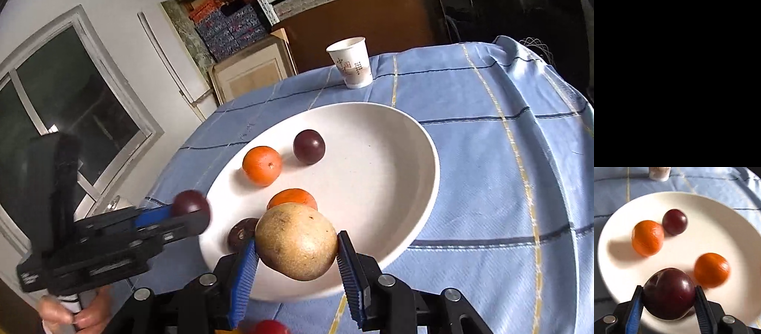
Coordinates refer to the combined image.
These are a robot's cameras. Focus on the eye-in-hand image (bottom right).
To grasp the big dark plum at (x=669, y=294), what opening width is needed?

0.04 m

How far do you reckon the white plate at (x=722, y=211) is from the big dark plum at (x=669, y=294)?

0.23 m

